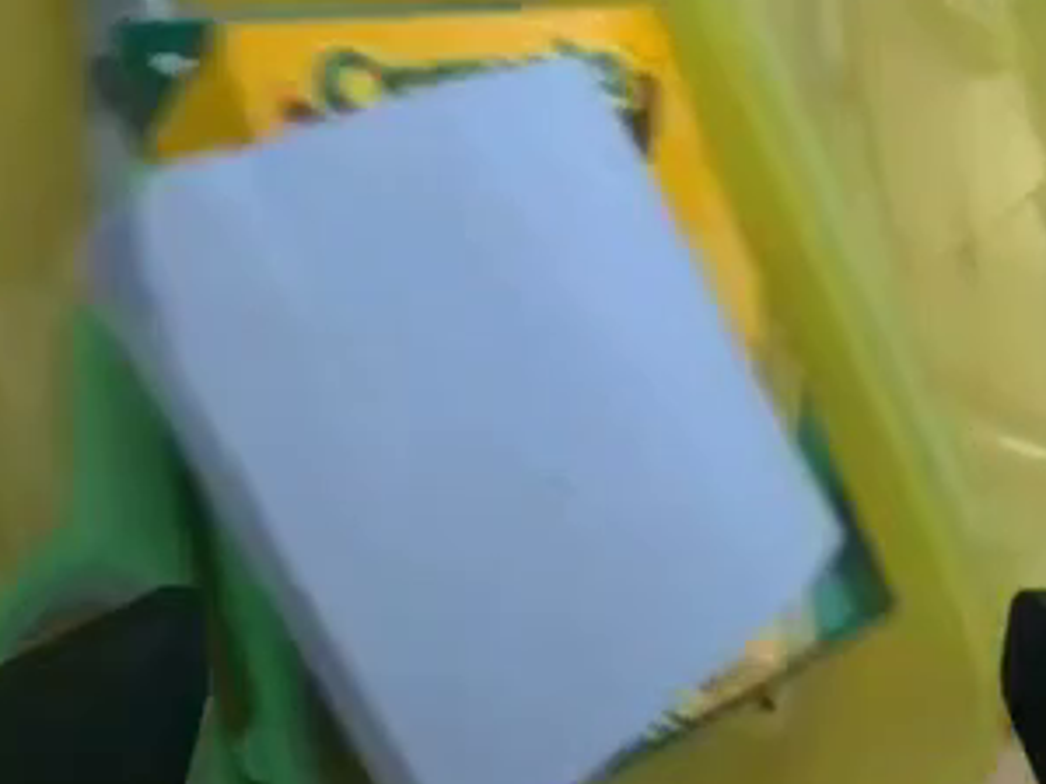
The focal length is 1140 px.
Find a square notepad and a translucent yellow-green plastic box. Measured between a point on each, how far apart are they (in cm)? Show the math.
Square notepad: at (400, 288), depth: about 12.8 cm
Translucent yellow-green plastic box: at (960, 43), depth: about 24.6 cm
Difference across the image: about 13.0 cm
Depth difference = 24.6 - 12.8 = 11.8 cm
Straight-line distance = sqrt(difference across the image^2 + depth difference^2) = sqrt(13.0^2 + 11.8^2) = 17.6 cm
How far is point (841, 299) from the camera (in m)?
0.17
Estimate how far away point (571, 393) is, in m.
0.13
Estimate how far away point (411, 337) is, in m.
0.13
